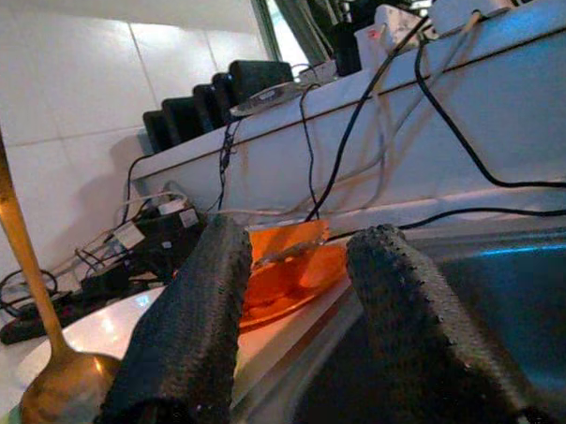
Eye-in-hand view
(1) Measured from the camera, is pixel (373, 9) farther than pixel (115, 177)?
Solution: No
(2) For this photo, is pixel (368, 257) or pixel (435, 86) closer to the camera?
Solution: Pixel (368, 257), I think.
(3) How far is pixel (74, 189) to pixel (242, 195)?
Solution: Estimated: 37.5 cm.
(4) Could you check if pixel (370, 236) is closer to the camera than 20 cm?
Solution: Yes
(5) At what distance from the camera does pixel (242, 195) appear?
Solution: About 70.9 cm.
